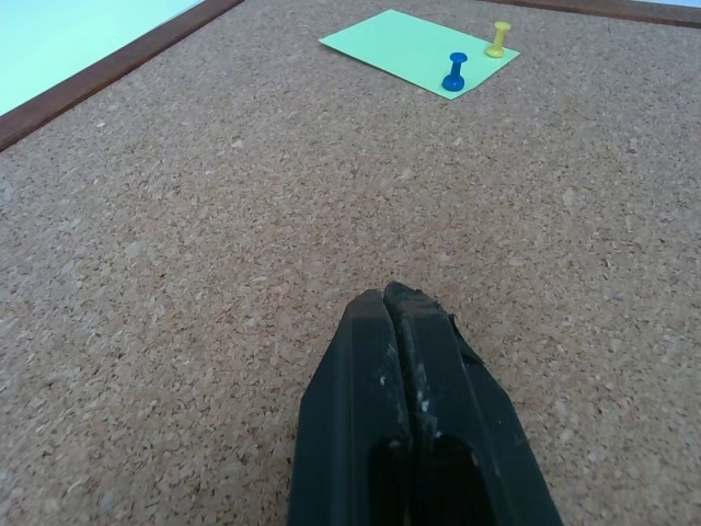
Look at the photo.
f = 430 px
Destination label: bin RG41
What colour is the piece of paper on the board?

Light green

Tell me how far into the scene the tiny blue plastic-headed pin @ [456, 73] sits, measured from the camera.

170mm

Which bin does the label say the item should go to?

Bin RG41

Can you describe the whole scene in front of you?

A speckled brown cork board with a dark brown wooden frame fills most of the view. Near the far edge, a piece of paper has two pushpins at one end. Dark gripper fingers reach in from the bottom of the view.

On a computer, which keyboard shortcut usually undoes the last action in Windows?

Ctrl+Z

what depth is the surface at [187, 174] at

143mm

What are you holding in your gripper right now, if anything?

My gripper fingers are closed together and don't appear to be holding anything.

